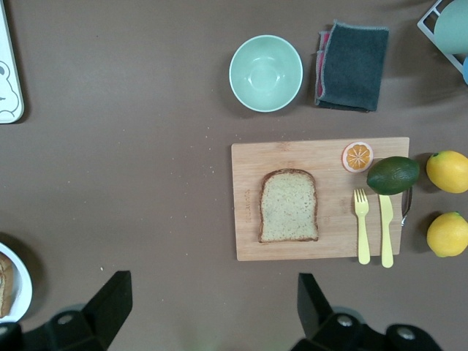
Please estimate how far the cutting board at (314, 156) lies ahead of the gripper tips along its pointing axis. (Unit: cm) 37.1 cm.
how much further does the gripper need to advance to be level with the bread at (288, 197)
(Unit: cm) 37.0 cm.
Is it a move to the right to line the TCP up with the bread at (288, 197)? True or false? True.
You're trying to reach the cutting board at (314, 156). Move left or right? Right.
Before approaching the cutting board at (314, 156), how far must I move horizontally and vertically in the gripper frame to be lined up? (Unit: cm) Right: 16.1 cm; up: 5.4 cm.
